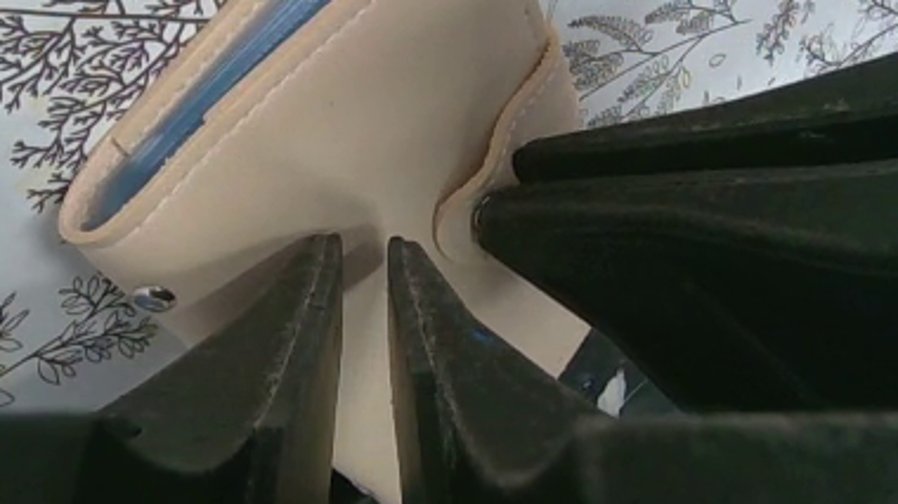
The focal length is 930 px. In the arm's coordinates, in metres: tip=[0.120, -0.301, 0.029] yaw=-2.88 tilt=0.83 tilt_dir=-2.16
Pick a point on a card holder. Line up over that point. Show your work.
Card holder: pixel (343, 76)
Where the gripper would land: (350, 252)
Error right in the image ≈ -0.002 m
Error up in the image ≈ 0.031 m
Image right, in the arm's axes = (cos(yaw), sin(yaw)) = (cos(-2.88), sin(-2.88)) = (-0.966, -0.259)
Image up, in the arm's axes = (-sin(yaw), cos(yaw)) = (0.259, -0.966)
Move = error right · image right + error up · image up = -0.002 · (-0.966, -0.259) + 0.031 · (0.259, -0.966) = (0.010, -0.029) m
Goal = tip + move = (0.120, -0.301) + (0.010, -0.029) = (0.130, -0.330) m
Length of the move = √(0.010² + (-0.029)²) = 0.031 m
Lined up before moving (within 0.02 m)? 0.031 ≥ 0.02, so no
